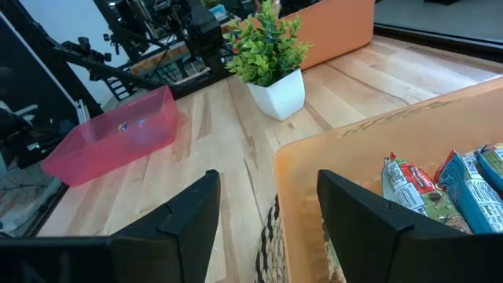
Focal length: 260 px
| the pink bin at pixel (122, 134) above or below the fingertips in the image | Above. |
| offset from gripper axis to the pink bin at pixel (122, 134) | Left: 24.6 cm, down: 10.3 cm. |
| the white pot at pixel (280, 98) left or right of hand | Right. |
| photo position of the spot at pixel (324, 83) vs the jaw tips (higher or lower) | Higher. |
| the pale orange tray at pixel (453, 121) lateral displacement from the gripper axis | Right: 16.1 cm. |
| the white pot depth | 38.6 cm. |
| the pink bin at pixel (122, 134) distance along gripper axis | 34.7 cm. |
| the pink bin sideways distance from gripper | Left: 24.6 cm. |
